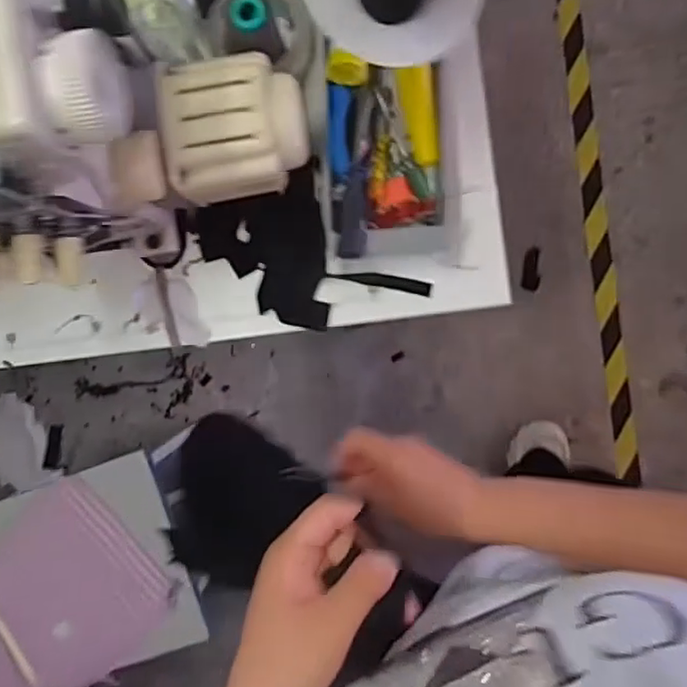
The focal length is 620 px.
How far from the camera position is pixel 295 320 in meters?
0.64

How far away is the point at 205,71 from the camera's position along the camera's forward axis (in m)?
0.50

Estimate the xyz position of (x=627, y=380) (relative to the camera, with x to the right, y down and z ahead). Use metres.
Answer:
(0.620, 0.080, 1.471)

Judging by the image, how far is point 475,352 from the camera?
142.9 cm

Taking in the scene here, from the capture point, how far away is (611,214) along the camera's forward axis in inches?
58.06

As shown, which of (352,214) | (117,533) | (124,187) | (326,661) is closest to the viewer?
(326,661)

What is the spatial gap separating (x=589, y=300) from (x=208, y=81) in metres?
1.13

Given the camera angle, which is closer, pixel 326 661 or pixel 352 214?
pixel 326 661

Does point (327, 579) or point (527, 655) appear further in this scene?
point (327, 579)

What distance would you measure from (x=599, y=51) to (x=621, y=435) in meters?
0.88

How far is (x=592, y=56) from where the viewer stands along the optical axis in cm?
146.7

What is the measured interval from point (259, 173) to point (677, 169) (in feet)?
4.08

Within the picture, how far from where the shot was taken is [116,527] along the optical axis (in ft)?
3.10

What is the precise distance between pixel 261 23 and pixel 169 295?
282 mm

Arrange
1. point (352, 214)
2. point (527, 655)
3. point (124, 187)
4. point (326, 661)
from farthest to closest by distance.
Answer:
point (352, 214) → point (124, 187) → point (326, 661) → point (527, 655)

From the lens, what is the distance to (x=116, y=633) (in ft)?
3.13

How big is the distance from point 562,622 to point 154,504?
2.515ft

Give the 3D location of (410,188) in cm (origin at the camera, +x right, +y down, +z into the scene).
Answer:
(6.2, -15.5, 62.2)

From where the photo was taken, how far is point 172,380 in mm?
1440

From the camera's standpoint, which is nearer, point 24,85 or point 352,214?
point 24,85

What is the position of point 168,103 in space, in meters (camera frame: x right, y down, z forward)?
(-0.149, -0.202, 0.499)

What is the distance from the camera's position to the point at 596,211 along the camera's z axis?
1.47 meters

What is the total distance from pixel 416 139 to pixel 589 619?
0.45 meters
